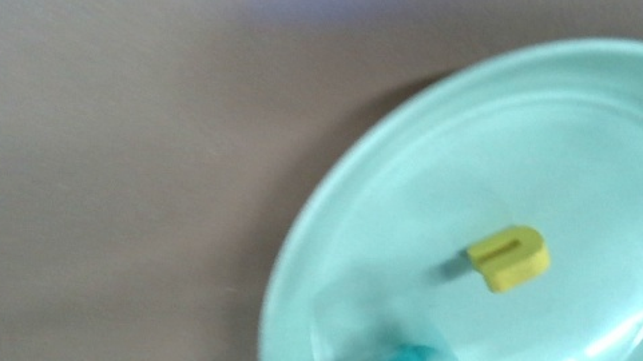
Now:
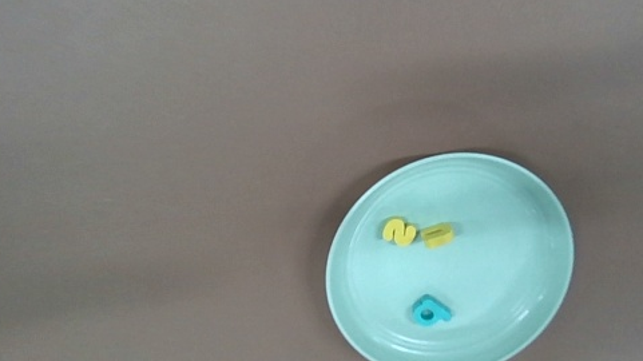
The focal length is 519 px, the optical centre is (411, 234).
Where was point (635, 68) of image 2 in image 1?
out of view
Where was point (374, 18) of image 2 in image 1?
out of view
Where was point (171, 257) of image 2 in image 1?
out of view
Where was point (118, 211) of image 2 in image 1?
out of view
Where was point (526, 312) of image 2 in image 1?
out of view
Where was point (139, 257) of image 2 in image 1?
out of view
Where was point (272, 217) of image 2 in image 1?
[119, 263]
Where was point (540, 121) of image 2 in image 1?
out of view
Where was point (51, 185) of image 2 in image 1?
out of view
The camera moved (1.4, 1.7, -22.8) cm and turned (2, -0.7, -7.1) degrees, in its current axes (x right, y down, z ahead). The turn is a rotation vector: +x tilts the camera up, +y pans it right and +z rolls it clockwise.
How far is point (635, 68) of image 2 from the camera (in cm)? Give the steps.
Same point in image 1: out of view, so can't triangulate
Estimated depth ≈ 39.0 cm
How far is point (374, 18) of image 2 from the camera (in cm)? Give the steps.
Same point in image 1: out of view, so can't triangulate
Estimated depth ≈ 34.9 cm
